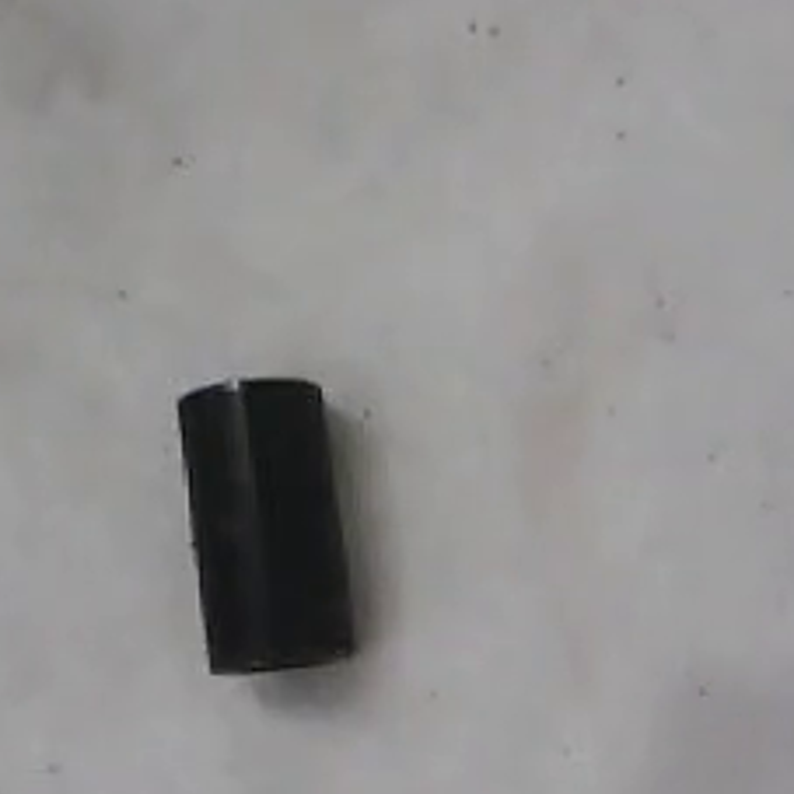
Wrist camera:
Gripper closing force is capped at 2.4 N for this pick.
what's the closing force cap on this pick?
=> 2.4 N
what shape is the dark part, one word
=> Cylindrical
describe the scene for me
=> A single short black cylindrical piece lies on a pale grey surface, left of centre and below the middle. A lighter streak runs along its length, and there's a soft shadow beside it. The surface has small dark specks and faint blotches.
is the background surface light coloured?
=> Yes, it's light grey.
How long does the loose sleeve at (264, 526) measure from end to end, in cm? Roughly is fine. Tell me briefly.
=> Measured along its longest side, the loose sleeve at (264, 526) is about 4 cm.
